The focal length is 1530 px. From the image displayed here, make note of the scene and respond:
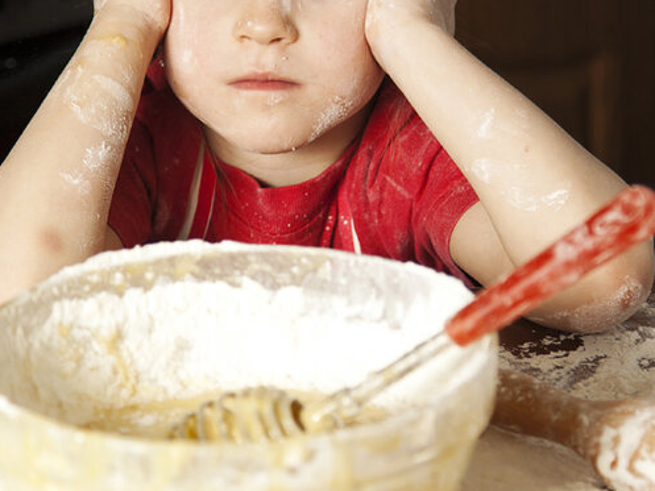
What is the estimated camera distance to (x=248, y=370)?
0.88 meters

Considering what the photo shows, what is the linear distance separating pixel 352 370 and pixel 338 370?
10 mm

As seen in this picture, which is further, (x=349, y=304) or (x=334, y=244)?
(x=334, y=244)

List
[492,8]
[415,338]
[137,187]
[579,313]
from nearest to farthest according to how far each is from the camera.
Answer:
[415,338] → [579,313] → [137,187] → [492,8]

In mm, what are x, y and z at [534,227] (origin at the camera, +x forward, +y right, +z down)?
(1045, 142, -13)

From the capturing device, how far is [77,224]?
1.05 m

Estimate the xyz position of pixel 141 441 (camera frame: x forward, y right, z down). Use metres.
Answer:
(0.65, -0.08, 0.08)

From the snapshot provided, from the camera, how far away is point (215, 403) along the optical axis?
767mm

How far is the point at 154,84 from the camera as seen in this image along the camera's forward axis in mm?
1285

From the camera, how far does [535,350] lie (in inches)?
39.7

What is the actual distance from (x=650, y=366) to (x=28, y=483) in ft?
1.47

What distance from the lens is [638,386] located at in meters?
0.95

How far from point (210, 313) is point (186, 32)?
1.10ft

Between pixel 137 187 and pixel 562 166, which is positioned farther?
pixel 137 187

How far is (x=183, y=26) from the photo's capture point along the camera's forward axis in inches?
44.9

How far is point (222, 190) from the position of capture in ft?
4.21

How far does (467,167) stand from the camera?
107cm

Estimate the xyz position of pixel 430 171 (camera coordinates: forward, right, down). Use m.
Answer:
(1.24, 0.08, -0.06)

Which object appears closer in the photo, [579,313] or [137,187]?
[579,313]

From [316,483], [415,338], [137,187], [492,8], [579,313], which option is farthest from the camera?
[492,8]

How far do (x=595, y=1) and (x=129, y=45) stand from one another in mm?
1556

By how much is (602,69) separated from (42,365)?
1931mm

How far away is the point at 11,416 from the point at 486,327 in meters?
0.22
